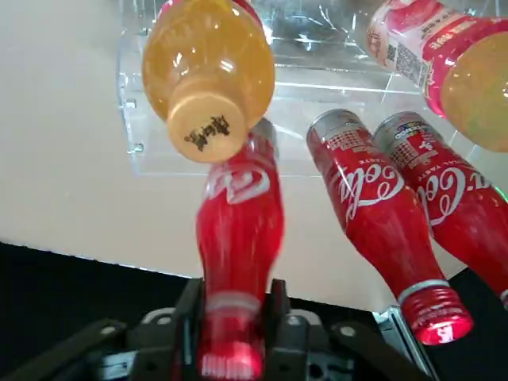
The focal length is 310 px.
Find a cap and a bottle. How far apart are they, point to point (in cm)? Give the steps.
Cap: pixel (207, 119), depth ≈ 10.8 cm
Bottle: pixel (209, 71), depth ≈ 11.4 cm
Gap in the image plane ≈ 1.9 cm
Depth gap = 11.4 − 10.8 = 0.6 cm
Total distance = √(gap in the image plane² + depth gap²) = √(1.9² + 0.6²) = 2.0 cm
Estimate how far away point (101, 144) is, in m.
0.44
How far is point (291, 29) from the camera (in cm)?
36.1
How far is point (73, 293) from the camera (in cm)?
56.7
